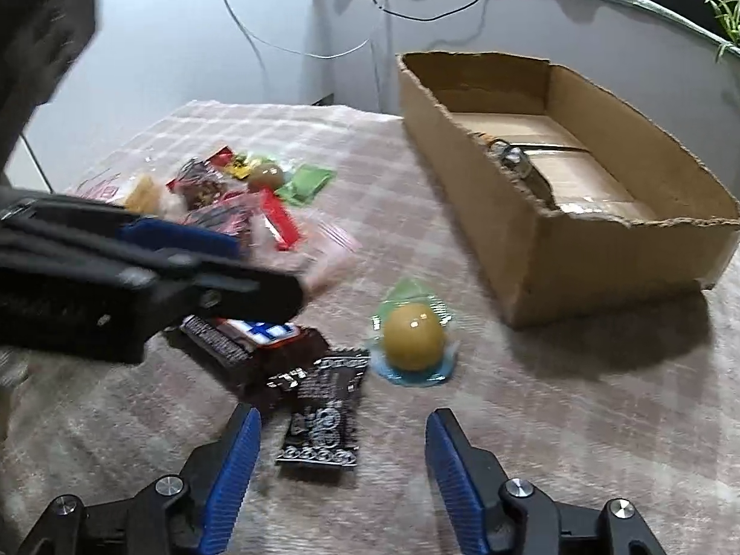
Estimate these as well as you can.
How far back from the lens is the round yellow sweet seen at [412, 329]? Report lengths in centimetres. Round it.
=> About 14 cm.
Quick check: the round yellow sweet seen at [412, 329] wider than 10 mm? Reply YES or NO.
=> YES.
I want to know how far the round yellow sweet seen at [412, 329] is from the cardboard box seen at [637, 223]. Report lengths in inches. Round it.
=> About 4 in.
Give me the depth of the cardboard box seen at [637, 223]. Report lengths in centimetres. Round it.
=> About 10 cm.
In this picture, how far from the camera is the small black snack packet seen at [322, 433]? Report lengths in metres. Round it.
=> About 0.12 m.
